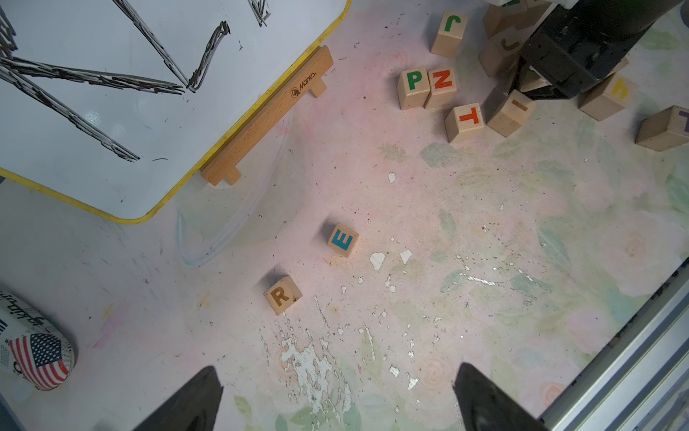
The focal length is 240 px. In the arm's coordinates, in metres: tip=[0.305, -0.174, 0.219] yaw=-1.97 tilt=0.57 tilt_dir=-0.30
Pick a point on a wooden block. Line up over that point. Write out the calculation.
Wooden block: at (283, 293)
Spot straight below the gripper: (348, 291)
Offset right in the image ≈ -0.072 m
Offset up in the image ≈ 0.001 m
Image right, in the arm's axes = (cos(yaw), sin(yaw)) = (cos(-1.97), sin(-1.97)) = (-0.389, -0.921)
Image up, in the arm's axes = (-sin(yaw), cos(yaw)) = (0.921, -0.389)
Move = offset right × image right + offset up × image up = -0.072 × (-0.389, -0.921) + 0.001 × (0.921, -0.389) = (0.029, 0.066) m
Target = tip + move = (0.305, -0.174) + (0.029, 0.066) = (0.334, -0.108) m
Distance to move = √(0.029² + 0.066²) = 0.072 m
Lined up to begin with (within 0.02 m)? 0.072 ≥ 0.02, so no
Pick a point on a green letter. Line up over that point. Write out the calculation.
Green letter: at (415, 77)
Spot straight below the gripper: (348, 291)
Offset right in the image ≈ 0.082 m
Offset up in the image ≈ 0.233 m
Image right, in the arm's axes = (cos(yaw), sin(yaw)) = (cos(-1.97), sin(-1.97)) = (-0.389, -0.921)
Image up, in the arm's axes = (-sin(yaw), cos(yaw)) = (0.921, -0.389)
Move = offset right × image right + offset up × image up = 0.082 × (-0.389, -0.921) + 0.233 × (0.921, -0.389) = (0.183, -0.166) m
Target = tip + move = (0.305, -0.174) + (0.183, -0.166) = (0.488, -0.340) m
Distance to move = √(0.183² + (-0.166)²) = 0.247 m
Lined up to begin with (within 0.02 m)? 0.247 ≥ 0.02, so no
